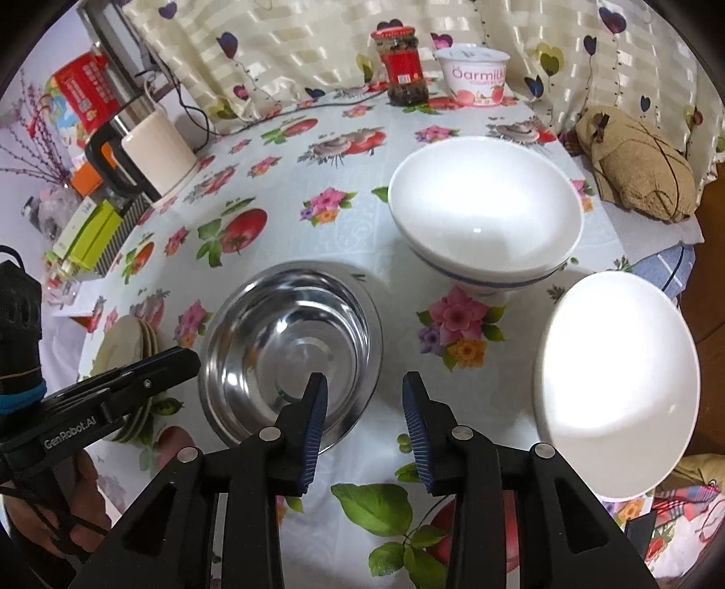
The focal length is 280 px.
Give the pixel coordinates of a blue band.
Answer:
[493, 285]

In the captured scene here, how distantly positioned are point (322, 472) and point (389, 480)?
4.3cm

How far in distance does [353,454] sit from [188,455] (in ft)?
0.365

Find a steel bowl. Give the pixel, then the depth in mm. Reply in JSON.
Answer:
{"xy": [290, 345], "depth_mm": 194}

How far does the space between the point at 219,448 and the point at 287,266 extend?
150mm

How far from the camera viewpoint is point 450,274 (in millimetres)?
126

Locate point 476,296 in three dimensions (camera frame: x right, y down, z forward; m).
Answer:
(0.078, -0.008, 0.179)

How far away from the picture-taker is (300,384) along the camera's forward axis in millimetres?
183

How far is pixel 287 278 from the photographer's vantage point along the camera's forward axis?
18.2cm

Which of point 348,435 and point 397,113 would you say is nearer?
point 348,435

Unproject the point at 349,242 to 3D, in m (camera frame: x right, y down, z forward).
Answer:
(-0.010, -0.056, 0.232)

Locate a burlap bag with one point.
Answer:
(634,168)

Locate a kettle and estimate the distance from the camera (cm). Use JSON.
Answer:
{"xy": [154, 150], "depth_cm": 35.4}

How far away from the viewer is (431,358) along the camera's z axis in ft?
0.554

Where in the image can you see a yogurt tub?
(475,77)

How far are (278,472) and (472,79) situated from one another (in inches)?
17.80

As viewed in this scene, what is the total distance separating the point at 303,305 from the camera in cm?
19.2

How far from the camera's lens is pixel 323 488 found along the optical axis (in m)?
0.147

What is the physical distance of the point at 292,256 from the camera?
0.800ft

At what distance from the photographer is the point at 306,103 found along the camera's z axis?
46.6 centimetres

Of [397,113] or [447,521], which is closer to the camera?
[447,521]

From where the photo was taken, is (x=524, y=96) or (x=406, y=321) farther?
(x=524, y=96)

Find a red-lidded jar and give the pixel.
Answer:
(403, 68)
